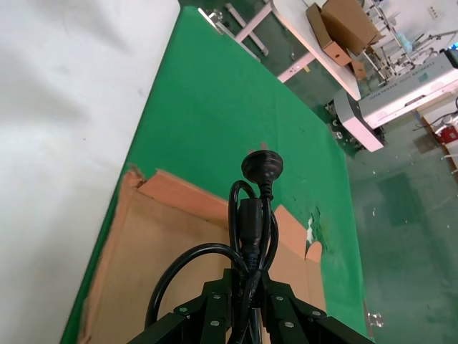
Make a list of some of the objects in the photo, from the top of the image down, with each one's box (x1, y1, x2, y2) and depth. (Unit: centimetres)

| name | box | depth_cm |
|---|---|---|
| cardboard box | [321, 0, 382, 56] | 113.9 |
| white table | [235, 0, 361, 100] | 109.7 |
| white table | [0, 0, 180, 344] | 35.5 |
| cardboard box | [306, 4, 351, 67] | 115.1 |
| white robot machine | [332, 50, 458, 152] | 234.1 |
| cardboard box | [79, 170, 326, 344] | 35.0 |

